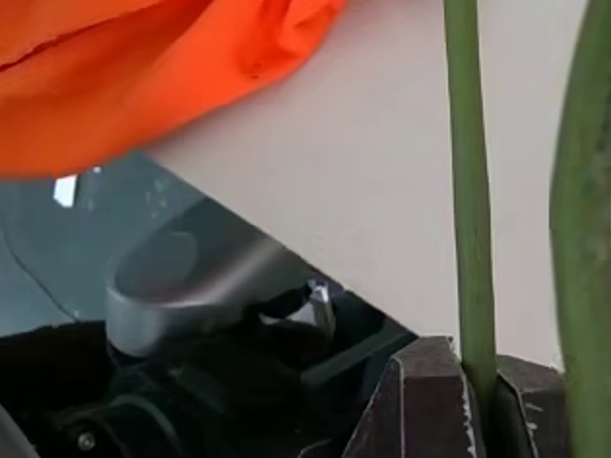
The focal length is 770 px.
farthest of point (582,418) and point (169,63):
Point (169,63)
farthest of point (429,208) and point (297,196):
Point (297,196)
farthest of point (57,99) and point (443,406):
Point (57,99)
distance from point (398,311) to point (297,196):
4.7 centimetres
point (398,311) depth value:
19.8 centimetres
measured distance point (169,63) to point (443,406):
18.4 centimetres
dist point (582,418) to point (57,99):
24.9 centimetres
